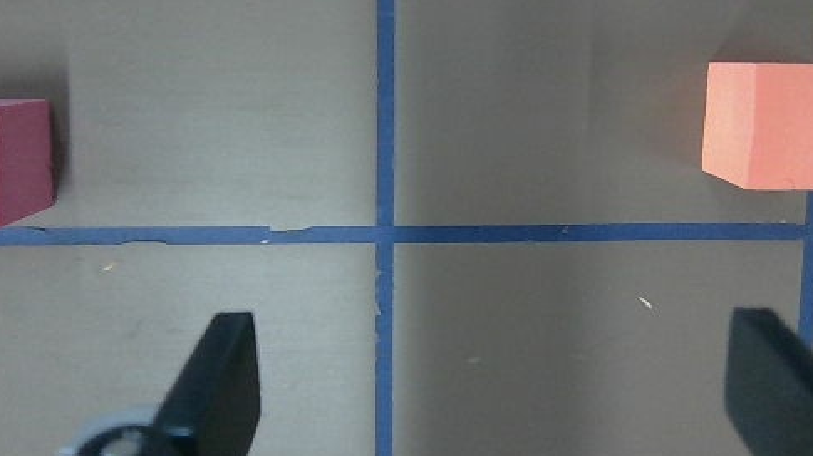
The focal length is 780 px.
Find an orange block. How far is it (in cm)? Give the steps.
Pixel: (787, 126)
Edges: (788, 188), (793, 64)
Apparent span = √((793 - 788)² + (188 - 64)²) = 124 px
Real span ≈ 5.9 cm
Distance = focal length × real span / apparent span = 780 × 5.9 / 124 = 37.1 cm
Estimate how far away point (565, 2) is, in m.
0.421
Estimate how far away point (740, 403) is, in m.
0.139
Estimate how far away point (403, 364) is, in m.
0.446
